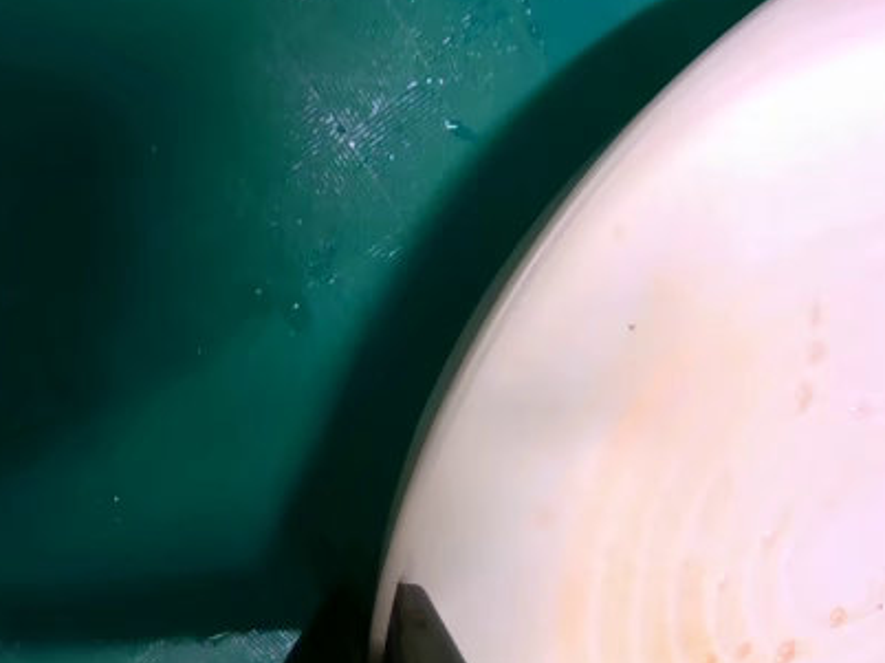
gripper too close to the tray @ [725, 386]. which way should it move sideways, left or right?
Left.
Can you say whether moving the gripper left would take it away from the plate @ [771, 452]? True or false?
True.
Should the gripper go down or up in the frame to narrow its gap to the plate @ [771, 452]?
Up.
